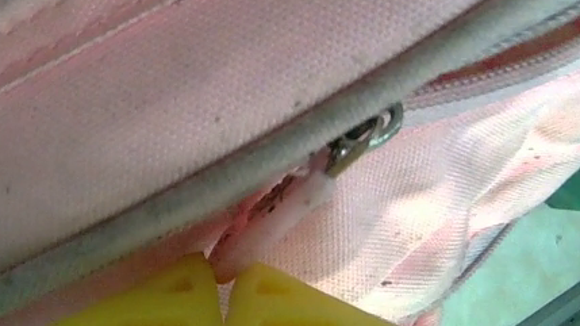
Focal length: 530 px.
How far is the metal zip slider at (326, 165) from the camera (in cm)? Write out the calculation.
True span ≈ 3.9 cm
Edge pixels: (212, 263), (400, 104)
Span in the image = sqrt((400 - 212)^2 + (263 - 104)^2) = 246 px
Depth = focal length * true span / span in the image = 530 * 3.9 / 246 = 8.4 cm
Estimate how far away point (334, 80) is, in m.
0.070
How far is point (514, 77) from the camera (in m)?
0.085
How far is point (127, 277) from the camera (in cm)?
8.5
